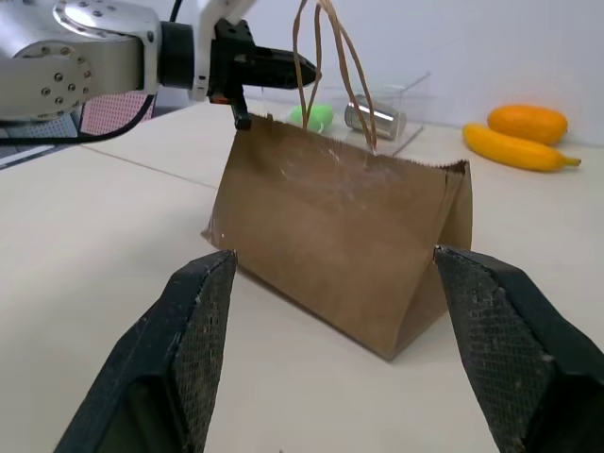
brown paper bag position in the image: <340, 249>
viewer distance to the spot at pixel <582, 166> (inches): 21
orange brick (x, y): not in view
